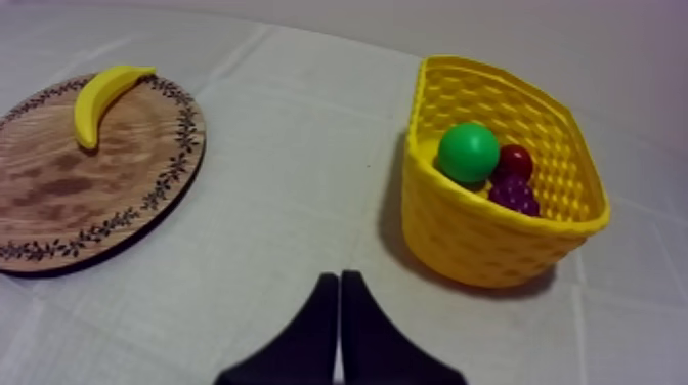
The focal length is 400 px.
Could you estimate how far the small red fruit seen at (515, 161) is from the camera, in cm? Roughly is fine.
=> The camera is 40 centimeters from the small red fruit seen at (515, 161).
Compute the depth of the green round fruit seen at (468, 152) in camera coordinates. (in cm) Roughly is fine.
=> I'd say 38 centimeters.
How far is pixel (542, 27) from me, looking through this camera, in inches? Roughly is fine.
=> Maybe 21 inches.
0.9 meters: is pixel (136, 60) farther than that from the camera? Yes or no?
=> no
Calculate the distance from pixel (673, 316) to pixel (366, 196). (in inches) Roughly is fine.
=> They're about 15 inches apart.
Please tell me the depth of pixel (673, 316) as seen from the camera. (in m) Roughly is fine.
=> 0.33 meters.
